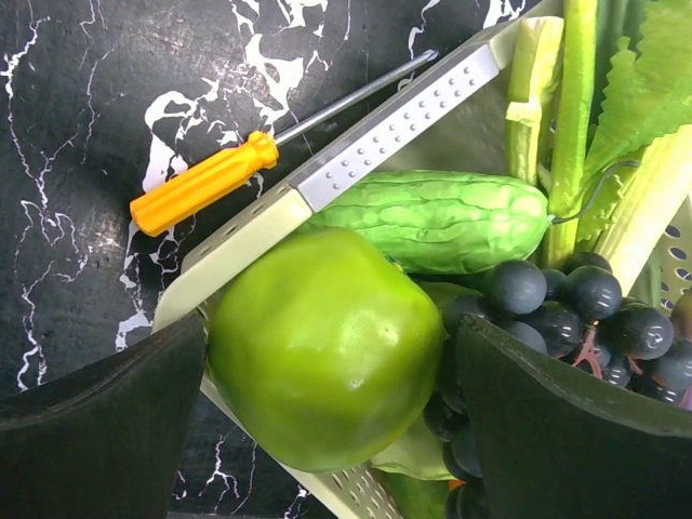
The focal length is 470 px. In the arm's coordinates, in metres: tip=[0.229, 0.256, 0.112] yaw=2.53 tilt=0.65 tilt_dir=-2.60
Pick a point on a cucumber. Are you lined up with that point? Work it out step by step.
Cucumber: pixel (451, 222)
Where the gripper would land if it went straight down: (330, 324)
Gap right in the image ≈ 0.049 m
Gap up in the image ≈ 0.027 m
Image right, in the arm's axes = (cos(yaw), sin(yaw)) = (cos(2.53), sin(2.53)) = (-0.819, 0.574)
Image up, in the arm's axes = (-sin(yaw), cos(yaw)) = (-0.574, -0.819)
Move = gap right * image right + gap up * image up = 0.049 * (-0.819, 0.574) + 0.027 * (-0.574, -0.819) = (-0.056, 0.006) m
Goal = tip + move = (0.229, 0.256) + (-0.056, 0.006) = (0.173, 0.262) m
Length of the move = sqrt((-0.056)^2 + 0.006^2) = 0.056 m
Lined up (within 0.02 m)? 0.056 >= 0.02, so no
